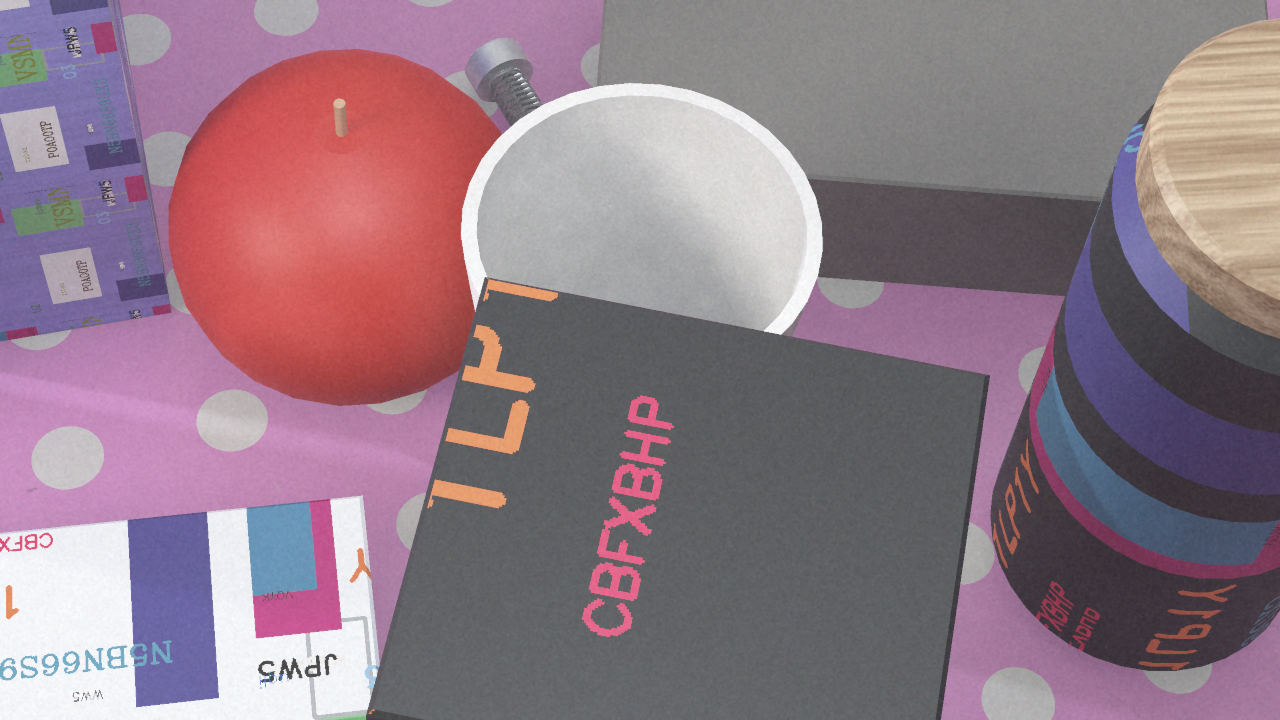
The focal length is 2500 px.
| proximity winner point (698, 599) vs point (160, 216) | Point (698, 599). |
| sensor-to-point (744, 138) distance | 50cm. |
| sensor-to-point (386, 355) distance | 54cm. |
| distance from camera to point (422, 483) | 57cm. |
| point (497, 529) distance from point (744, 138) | 18cm. |
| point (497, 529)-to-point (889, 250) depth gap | 26cm. |
